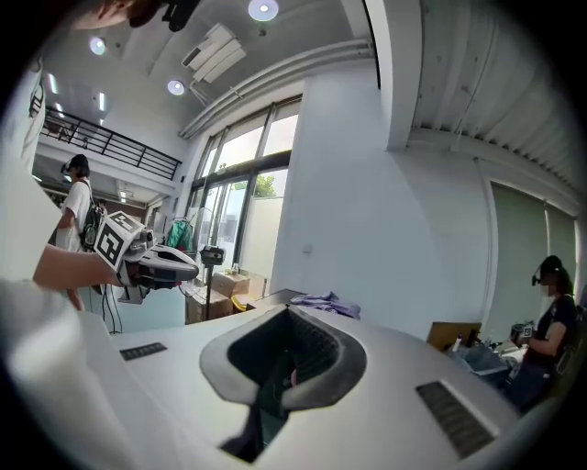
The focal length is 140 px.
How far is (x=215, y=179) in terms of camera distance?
9.073 feet

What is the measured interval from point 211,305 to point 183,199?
3.362 m

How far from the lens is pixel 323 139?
1468mm

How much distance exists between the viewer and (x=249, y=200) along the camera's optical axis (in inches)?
89.39

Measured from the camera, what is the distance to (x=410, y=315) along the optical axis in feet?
2.878

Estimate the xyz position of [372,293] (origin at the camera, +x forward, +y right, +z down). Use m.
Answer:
(1.059, 0.704, 0.496)

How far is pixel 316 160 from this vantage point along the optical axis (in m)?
1.468

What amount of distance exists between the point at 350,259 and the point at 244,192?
81.84 inches

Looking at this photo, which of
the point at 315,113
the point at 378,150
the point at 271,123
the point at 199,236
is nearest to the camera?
the point at 378,150

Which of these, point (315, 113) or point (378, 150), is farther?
point (315, 113)

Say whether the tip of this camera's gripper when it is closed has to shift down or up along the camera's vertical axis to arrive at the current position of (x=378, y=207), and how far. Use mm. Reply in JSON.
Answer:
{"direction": "up", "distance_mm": 321}

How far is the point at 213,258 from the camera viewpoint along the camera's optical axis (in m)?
1.027

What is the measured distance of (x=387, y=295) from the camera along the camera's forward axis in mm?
1001

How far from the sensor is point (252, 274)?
2040 millimetres

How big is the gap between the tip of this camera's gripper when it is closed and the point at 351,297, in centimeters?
126.6

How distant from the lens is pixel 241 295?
1.531 metres

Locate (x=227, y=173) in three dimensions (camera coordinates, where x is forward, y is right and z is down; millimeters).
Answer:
(2590, -1350, -1297)

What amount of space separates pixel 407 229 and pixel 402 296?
1.893 ft

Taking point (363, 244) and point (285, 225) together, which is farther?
point (285, 225)

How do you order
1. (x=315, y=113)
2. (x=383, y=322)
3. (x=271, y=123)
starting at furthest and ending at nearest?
1. (x=271, y=123)
2. (x=315, y=113)
3. (x=383, y=322)

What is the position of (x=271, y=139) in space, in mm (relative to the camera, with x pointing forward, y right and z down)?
(2287, -394, -1833)

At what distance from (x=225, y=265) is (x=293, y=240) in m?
1.572

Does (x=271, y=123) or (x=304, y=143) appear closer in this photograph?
(x=304, y=143)

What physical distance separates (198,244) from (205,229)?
0.425m

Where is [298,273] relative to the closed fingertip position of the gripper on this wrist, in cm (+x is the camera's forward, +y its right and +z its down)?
(128.5, 7.5, 32.4)

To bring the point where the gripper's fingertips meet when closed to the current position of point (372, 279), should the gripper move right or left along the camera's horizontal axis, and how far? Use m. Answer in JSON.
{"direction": "right", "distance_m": 0.710}

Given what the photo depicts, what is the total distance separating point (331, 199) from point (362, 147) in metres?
0.699
